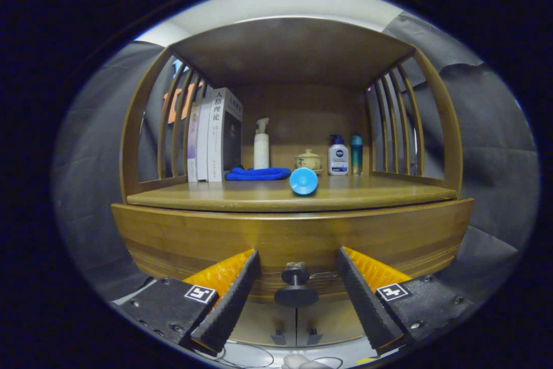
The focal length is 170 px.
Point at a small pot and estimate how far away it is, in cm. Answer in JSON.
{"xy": [307, 160], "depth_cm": 42.7}
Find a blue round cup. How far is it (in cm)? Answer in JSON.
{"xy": [303, 180], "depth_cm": 17.9}
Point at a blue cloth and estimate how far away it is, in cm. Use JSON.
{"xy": [271, 173], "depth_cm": 36.0}
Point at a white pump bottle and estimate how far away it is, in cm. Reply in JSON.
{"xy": [260, 157], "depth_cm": 44.2}
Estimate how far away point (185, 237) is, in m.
0.138
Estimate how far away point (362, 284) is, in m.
0.081
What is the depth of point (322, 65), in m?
0.336
